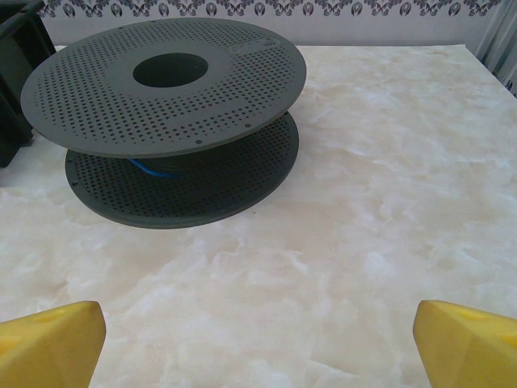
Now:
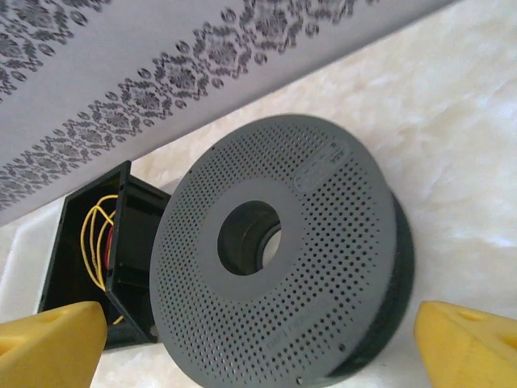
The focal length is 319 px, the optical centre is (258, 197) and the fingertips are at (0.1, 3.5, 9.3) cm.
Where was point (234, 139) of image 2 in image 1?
[178, 21]
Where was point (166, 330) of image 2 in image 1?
[37, 110]
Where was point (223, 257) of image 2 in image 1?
[136, 77]
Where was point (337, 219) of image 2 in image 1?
[261, 68]
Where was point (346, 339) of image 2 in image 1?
[252, 122]
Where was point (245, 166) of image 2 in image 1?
[184, 34]
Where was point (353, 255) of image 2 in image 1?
[270, 84]
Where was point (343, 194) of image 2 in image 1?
[270, 58]
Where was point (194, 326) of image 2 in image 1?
[81, 108]
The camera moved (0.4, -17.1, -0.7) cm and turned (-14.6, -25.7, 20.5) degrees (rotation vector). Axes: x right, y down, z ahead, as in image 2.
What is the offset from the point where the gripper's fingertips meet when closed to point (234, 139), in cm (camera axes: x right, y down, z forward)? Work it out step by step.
Match in image 1: (178, 21)
Lens distortion: small
Corrected for the turn = (178, 21) rotated by (14.6, 25.7, -20.5) degrees = (240, -68)
Disparity in y = -68 - 139 = -207 px
Pixels from centre = -68 - 197 = -265 px
Depth = (focal length · move down - pixels from centre · move ahead) / disparity = (319 · (-17.1) - (-265) · (-0.7)) / (-207) = (-5454.9 - 185.5) / (-207) = -5640.4 / (-207) = 27.2 cm
Right of the camera = (x - centre x) · depth / focal length = (234 - 258) · 27.2 / 319 = -2.0 cm
Down from the camera = (y - centre y) · depth / focal length = (139 - 197) · 27.2 / 319 = -4.9 cm
Offset = (right, down, depth) - fingertips = (-2.0, -4.9, 27.2) - (0.1, 3.5, 9.3) = (-2.1, -8.4, 17.9) cm
Between the fingers? no
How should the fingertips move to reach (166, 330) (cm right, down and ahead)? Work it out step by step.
Match in image 1: (37, 110)
Lens distortion: small
Corrected for the turn = (37, 110) rotated by (14.6, 25.7, -20.5) degrees = (171, 94)
Disparity in y = 94 - 330 = -236 px
Pixels from centre = 94 - 197 = -103 px
Depth = (focal length · move down - pixels from centre · move ahead) / disparity = (319 · (-17.1) - (-103) · (-0.7)) / (-236) = (-5454.9 - 72.1) / (-236) = -5527 / (-236) = 23.4 cm
Right of the camera = (x - centre x) · depth / focal length = (166 - 258) · 23.4 / 319 = -6.7 cm
Down from the camera = (y - centre y) · depth / focal length = (330 - 197) · 23.4 / 319 = 9.8 cm
Offset = (right, down, depth) - fingertips = (-6.7, 9.8, 23.4) - (0.1, 3.5, 9.3) = (-6.8, 6.3, 14.1) cm
Between the fingers? no
